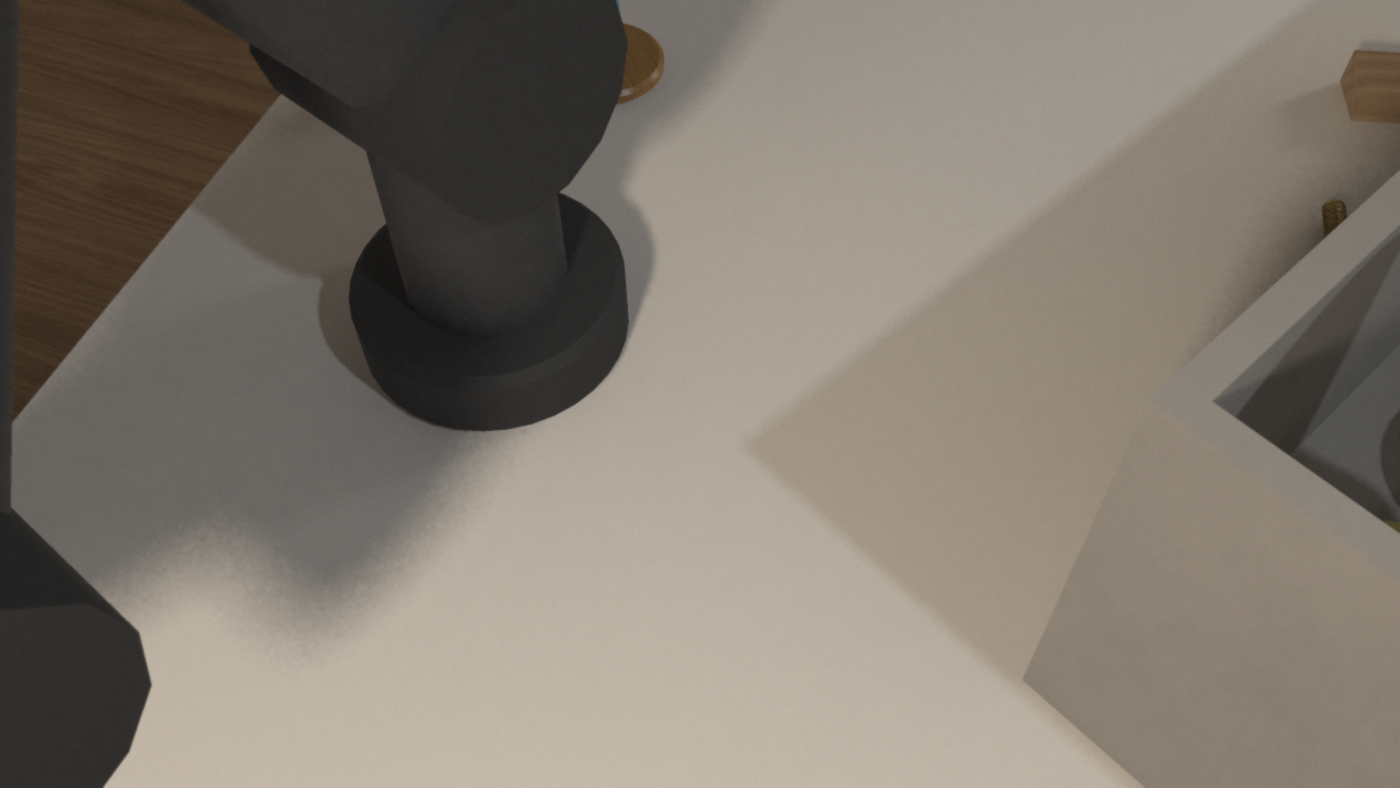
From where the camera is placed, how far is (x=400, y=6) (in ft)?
1.24

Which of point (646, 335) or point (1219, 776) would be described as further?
point (646, 335)

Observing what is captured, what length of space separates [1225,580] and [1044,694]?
0.13 metres

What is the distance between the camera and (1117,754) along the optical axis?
454 millimetres

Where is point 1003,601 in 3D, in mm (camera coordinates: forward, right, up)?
(494, 112, -76)

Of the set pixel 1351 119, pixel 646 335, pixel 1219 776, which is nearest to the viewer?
pixel 1219 776

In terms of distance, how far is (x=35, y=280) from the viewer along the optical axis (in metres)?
1.49

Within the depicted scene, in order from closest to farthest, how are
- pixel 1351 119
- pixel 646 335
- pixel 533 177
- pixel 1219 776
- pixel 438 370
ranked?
1. pixel 1219 776
2. pixel 533 177
3. pixel 438 370
4. pixel 646 335
5. pixel 1351 119

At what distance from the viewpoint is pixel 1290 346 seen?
1.212 feet

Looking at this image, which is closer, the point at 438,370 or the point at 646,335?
the point at 438,370

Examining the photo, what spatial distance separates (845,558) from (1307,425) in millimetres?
182

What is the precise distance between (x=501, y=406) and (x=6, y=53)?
273mm

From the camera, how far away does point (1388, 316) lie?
47.7 cm

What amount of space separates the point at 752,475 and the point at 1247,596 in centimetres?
21.5

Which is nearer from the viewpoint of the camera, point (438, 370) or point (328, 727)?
point (328, 727)

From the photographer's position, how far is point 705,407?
1.792 ft

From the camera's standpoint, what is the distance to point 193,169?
1587 millimetres

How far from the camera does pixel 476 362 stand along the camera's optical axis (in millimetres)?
517

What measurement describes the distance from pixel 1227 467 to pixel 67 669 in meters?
0.27

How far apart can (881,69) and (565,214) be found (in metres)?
0.20

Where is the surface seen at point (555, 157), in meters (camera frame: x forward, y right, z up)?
(0.455, -0.049, 0.080)

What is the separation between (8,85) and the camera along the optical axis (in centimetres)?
26.8

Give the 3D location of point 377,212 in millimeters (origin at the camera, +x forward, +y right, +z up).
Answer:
(612, -147, 83)
